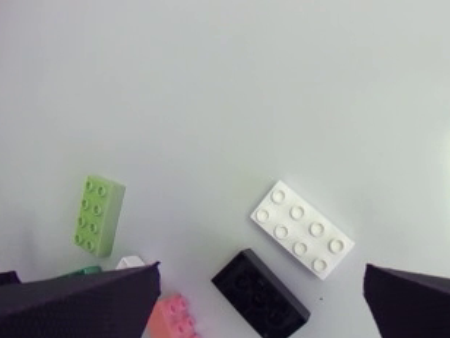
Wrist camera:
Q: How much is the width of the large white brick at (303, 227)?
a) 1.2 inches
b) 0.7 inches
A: a
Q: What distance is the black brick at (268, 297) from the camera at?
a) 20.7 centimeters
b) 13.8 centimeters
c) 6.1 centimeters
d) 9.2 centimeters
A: a
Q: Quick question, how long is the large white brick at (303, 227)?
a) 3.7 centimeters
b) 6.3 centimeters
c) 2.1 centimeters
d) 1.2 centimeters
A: b
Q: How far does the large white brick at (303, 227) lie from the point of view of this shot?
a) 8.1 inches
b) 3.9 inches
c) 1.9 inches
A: a
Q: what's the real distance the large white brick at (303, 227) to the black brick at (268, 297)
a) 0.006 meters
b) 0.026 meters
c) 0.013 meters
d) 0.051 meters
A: d
